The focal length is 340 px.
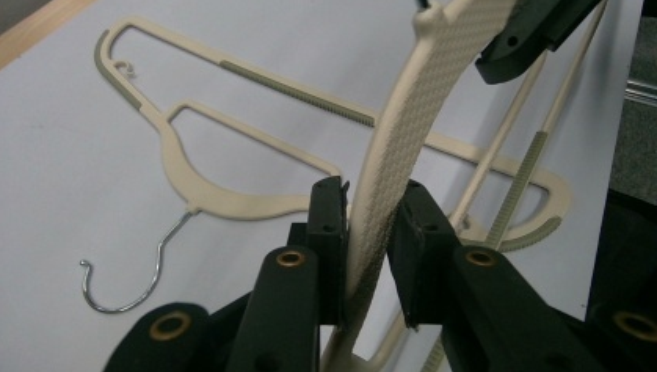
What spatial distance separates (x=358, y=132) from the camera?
0.249 m

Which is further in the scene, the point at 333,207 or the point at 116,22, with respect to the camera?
the point at 116,22

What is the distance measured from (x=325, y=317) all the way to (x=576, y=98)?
0.265 meters

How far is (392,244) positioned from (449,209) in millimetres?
134

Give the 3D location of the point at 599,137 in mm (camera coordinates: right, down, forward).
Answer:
(185, -33, 229)

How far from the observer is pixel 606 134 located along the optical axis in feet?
0.755

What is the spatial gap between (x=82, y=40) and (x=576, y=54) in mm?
442

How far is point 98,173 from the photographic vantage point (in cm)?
24.9

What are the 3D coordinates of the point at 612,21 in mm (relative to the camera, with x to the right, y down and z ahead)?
(237, -138, 282)

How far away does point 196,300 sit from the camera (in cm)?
19.8

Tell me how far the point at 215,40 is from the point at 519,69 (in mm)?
278

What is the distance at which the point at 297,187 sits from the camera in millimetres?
230

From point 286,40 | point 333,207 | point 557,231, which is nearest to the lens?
point 333,207

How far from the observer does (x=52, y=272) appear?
0.701 ft

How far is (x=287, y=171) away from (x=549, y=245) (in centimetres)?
16.8

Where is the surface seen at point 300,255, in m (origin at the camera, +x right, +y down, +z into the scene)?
(-0.006, 0.015, 0.073)

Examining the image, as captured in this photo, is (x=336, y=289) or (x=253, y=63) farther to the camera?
(x=253, y=63)

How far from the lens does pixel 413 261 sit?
0.256ft

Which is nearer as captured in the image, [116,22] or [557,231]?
[557,231]

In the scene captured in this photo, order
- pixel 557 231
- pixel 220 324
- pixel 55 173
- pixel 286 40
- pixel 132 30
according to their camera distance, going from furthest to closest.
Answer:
pixel 132 30
pixel 286 40
pixel 55 173
pixel 557 231
pixel 220 324

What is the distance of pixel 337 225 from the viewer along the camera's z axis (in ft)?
0.264

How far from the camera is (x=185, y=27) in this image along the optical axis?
326 mm
